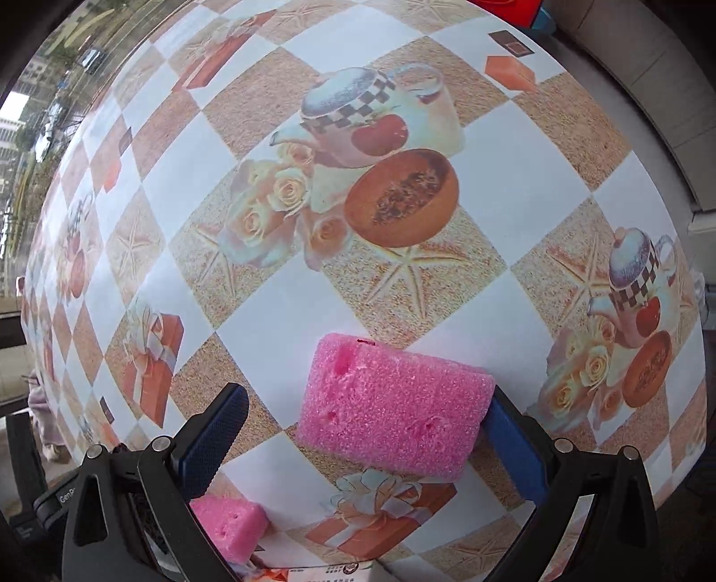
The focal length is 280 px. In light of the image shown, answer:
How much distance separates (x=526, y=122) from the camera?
97mm

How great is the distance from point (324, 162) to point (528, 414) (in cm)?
15.5

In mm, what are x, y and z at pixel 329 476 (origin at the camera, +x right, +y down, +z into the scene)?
(-17, 90, 127)

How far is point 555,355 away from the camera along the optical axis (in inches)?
4.13

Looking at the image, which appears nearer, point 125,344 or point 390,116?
point 390,116

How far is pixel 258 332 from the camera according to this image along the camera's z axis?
0.128 m

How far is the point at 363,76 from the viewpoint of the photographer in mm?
108

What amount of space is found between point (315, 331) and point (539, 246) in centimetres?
11.0

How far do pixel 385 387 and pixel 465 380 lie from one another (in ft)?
0.099

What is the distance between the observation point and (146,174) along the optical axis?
13.6 centimetres

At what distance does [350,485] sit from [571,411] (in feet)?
0.406

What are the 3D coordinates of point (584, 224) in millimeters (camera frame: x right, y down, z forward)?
(108, -40, 97)

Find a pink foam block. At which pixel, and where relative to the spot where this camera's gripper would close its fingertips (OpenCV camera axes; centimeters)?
(394, 412), offset (1.1, 0.3, -3.3)

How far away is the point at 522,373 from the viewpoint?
108 millimetres

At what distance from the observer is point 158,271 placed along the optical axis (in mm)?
137

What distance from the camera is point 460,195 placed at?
108 millimetres

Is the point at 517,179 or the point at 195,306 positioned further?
the point at 195,306

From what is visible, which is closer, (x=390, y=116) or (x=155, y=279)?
(x=390, y=116)
